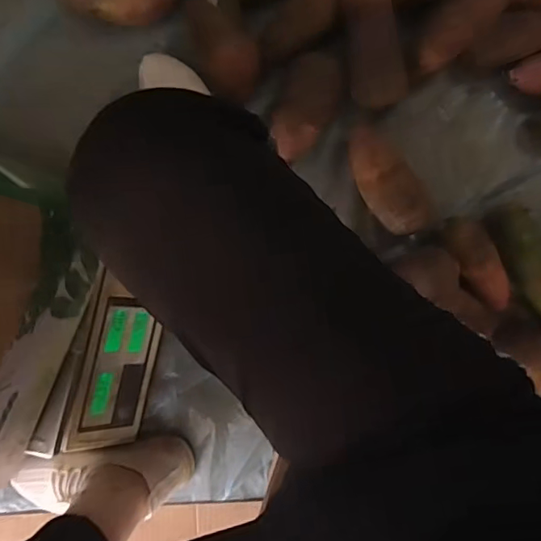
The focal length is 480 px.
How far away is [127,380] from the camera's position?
0.679 meters

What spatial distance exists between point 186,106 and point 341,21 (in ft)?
1.356

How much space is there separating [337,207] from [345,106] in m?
0.137

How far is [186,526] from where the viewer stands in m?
0.721

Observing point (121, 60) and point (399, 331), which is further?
point (121, 60)

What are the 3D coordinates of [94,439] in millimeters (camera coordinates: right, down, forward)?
(-230, 221, 668)

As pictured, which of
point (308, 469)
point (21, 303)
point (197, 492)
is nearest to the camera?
point (308, 469)

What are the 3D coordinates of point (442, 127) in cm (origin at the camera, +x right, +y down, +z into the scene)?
(24.3, -20.1, 65.4)

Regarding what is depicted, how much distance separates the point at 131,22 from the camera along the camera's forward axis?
2.066ft

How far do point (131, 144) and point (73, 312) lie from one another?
30.7cm

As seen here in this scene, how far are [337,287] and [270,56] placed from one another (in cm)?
42.3

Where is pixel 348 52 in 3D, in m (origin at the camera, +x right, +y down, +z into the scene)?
(0.102, -0.285, 0.605)

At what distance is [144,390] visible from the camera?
69.7cm

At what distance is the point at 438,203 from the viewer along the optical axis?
66.1 cm

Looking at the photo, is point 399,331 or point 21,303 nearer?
point 399,331

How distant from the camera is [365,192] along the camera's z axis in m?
0.637

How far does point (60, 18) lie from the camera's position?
660mm

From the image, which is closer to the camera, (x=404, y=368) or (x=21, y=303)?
(x=404, y=368)

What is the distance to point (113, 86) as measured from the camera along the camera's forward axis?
2.237 ft

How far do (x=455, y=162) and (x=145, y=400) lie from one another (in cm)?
55.0

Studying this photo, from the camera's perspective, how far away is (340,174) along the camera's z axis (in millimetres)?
664

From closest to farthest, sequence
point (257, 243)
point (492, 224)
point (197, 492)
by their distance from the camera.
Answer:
point (257, 243) < point (492, 224) < point (197, 492)

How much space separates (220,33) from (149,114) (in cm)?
37.9
